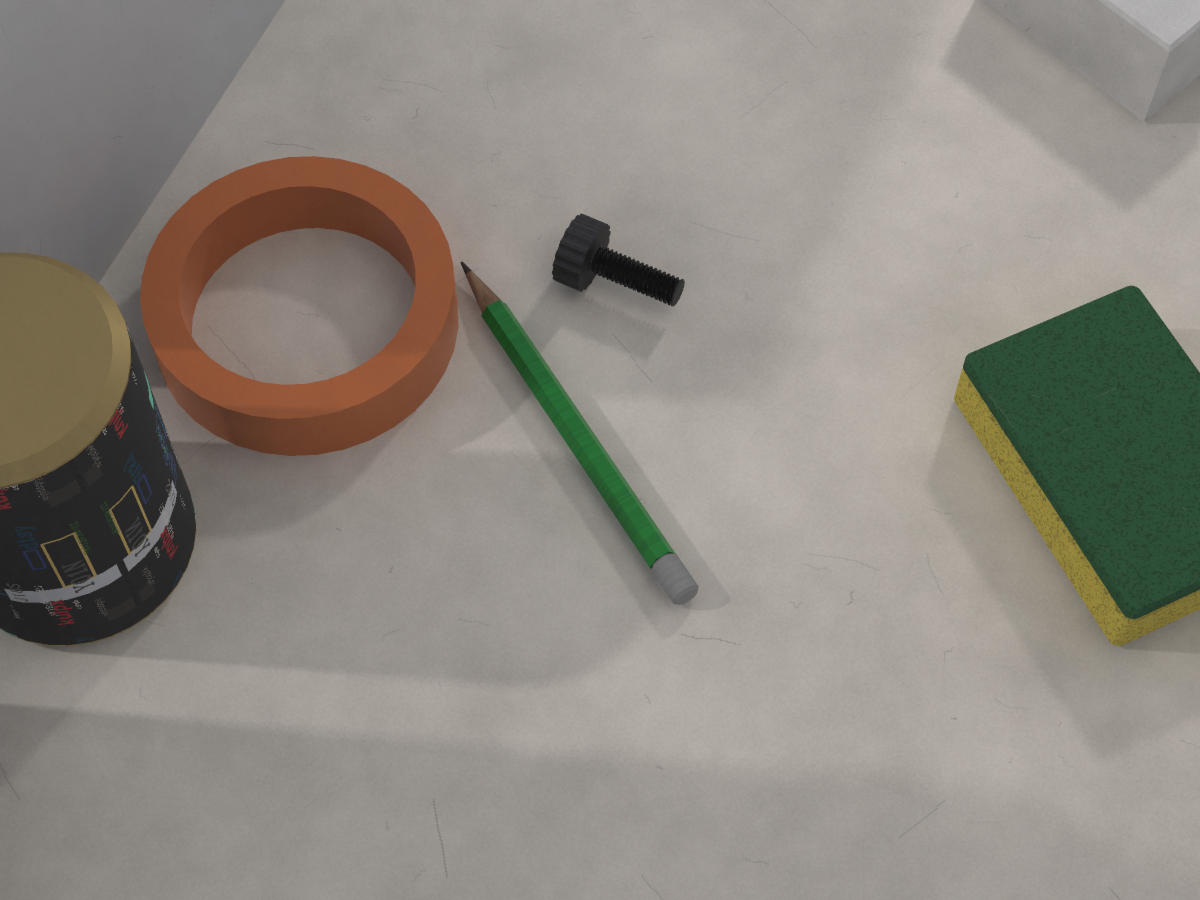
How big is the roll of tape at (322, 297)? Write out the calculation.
Real size ≈ 9.9 cm
Edges: (156, 357), (450, 252)
Apparent size = √((450 − 156)² + (357 − 252)²) = 312 px
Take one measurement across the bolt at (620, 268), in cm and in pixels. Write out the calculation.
Real size ≈ 4.3 cm
Edges: (559, 243), (681, 294)
Apparent size = √((681 − 559)² + (294 − 243)²) = 132 px
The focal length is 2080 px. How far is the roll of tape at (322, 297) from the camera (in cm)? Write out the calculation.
Depth = focal length × real size / apparent size = 2080 × 9.9 / 312 = 66.0 cm
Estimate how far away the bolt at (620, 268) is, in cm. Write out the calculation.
Depth = focal length × real size / apparent size = 2080 × 4.3 / 132 = 67.8 cm
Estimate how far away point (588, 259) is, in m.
0.681
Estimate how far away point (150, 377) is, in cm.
68.0
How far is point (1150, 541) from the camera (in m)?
0.620
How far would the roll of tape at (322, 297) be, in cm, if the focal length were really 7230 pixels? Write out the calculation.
Depth = focal length × real size / apparent size = 7230 × 9.9 / 312 = 229.4 cm
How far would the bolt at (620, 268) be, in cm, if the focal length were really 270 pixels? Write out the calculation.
Depth = focal length × real size / apparent size = 270 × 4.3 / 132 = 8.8 cm
